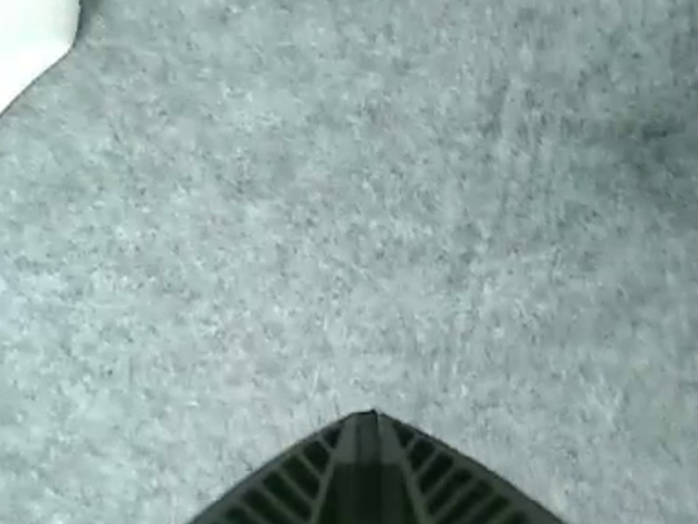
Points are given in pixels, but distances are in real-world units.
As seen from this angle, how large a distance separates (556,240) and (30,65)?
6.00 inches

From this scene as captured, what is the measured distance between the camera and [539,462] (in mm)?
230

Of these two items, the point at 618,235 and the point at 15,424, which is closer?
the point at 618,235

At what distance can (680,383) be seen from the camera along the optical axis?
221 millimetres

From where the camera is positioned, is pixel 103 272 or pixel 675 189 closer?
pixel 675 189

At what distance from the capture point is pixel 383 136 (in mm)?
228

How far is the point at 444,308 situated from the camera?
230mm

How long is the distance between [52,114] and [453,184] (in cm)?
11.5

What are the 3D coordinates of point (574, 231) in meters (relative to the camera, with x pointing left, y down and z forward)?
(-0.061, -0.008, 0.221)

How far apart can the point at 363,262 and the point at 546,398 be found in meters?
0.064

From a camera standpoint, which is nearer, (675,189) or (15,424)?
(675,189)

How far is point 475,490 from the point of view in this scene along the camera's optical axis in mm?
106

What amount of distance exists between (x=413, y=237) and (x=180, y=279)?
0.068 m

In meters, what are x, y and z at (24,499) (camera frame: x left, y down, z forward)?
(0.098, 0.072, 0.260)

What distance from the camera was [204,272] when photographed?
0.242 m

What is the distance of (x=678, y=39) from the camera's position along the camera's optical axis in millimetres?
211

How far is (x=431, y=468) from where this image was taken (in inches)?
4.44

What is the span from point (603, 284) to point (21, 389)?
0.568 feet

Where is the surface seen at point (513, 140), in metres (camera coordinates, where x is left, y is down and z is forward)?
(-0.045, -0.033, 0.222)

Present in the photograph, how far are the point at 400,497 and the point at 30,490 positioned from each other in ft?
0.597

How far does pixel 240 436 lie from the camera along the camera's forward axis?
0.805ft
